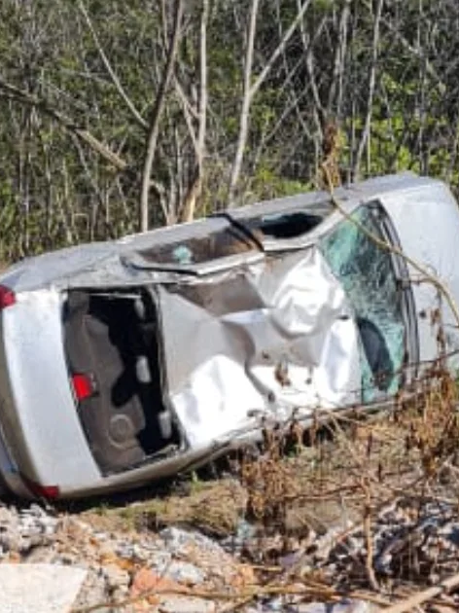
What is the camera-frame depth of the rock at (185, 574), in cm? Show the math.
Edges: (167, 566), (204, 580)
Real size across the view ≈ 15.8 cm
Apparent size = √((204 - 167)² + (580 - 566)²) = 40 px
Focal length ≈ 1260 px
Depth = focal length × real size / apparent size = 1260 × 15.8 / 40 = 497.7 cm
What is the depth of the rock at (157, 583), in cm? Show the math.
Edges: (130, 591), (184, 587)
Real size across the view ≈ 20.7 cm
Apparent size = √((184 - 130)² + (591 - 587)²) = 54 px
Depth = focal length × real size / apparent size = 1260 × 20.7 / 54 = 483.0 cm
